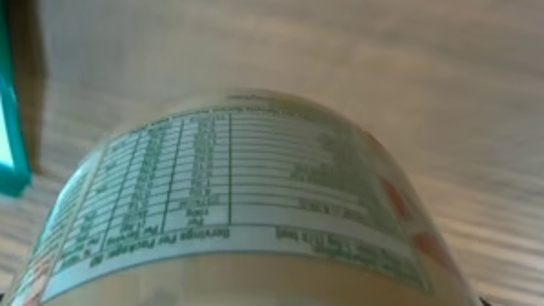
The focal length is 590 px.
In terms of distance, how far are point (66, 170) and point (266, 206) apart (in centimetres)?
21.1

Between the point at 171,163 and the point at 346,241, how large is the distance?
0.027m

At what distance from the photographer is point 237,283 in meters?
0.060

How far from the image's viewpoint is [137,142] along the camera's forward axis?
0.293 ft

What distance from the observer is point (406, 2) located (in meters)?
0.194

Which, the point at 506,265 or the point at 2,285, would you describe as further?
the point at 2,285

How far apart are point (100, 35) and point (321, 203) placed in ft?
0.571

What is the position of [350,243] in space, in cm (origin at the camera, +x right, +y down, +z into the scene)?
(0.9, 1.0, 6.9)

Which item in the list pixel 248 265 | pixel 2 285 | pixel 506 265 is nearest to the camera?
pixel 248 265

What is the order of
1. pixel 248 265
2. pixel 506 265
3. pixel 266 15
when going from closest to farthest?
pixel 248 265 → pixel 266 15 → pixel 506 265

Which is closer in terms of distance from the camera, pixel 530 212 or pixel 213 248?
pixel 213 248

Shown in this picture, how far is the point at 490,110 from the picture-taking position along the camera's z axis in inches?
8.09

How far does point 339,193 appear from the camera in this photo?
78mm

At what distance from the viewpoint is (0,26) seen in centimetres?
21.9

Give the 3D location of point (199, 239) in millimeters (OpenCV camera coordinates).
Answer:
(-8, 9, 66)

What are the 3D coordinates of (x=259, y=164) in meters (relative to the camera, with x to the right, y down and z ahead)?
(-0.002, 0.001, 0.079)

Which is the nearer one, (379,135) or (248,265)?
(248,265)

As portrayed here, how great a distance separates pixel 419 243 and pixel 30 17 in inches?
7.86

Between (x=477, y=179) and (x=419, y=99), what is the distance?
3.8 centimetres

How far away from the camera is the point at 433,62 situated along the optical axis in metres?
0.201

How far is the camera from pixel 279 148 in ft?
0.274

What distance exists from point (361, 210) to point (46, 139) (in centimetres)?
21.0

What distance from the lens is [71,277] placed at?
2.58 inches
